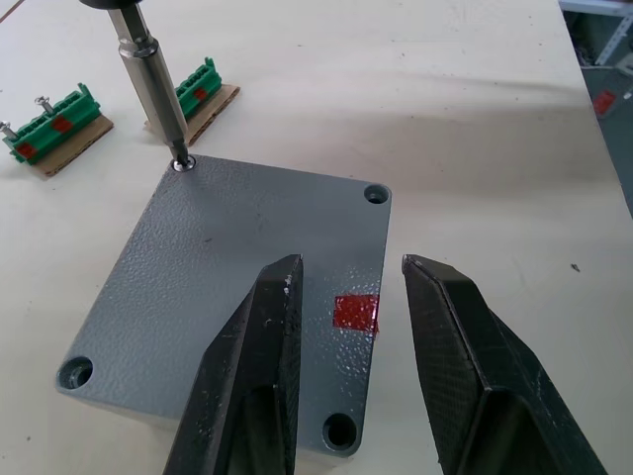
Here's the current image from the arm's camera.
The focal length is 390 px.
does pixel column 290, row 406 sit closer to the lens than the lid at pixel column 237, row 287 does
Yep
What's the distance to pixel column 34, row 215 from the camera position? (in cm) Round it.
Somewhere near 18 centimeters.
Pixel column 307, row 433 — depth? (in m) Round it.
I'd say 0.09 meters.
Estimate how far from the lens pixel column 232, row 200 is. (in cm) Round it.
The camera is 12 centimeters from pixel column 232, row 200.
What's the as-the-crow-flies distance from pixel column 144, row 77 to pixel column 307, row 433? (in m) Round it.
I'd say 0.09 meters.
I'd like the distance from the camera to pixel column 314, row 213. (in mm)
Approximately 119 millimeters.
